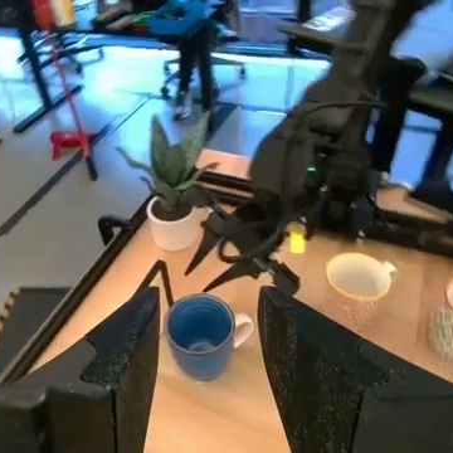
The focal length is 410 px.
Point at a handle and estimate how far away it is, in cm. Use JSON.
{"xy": [390, 269], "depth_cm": 58.9}
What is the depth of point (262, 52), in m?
3.104
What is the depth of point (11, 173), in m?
2.577
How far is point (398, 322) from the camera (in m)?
0.634
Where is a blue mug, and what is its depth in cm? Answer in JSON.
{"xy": [206, 331], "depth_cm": 55.4}
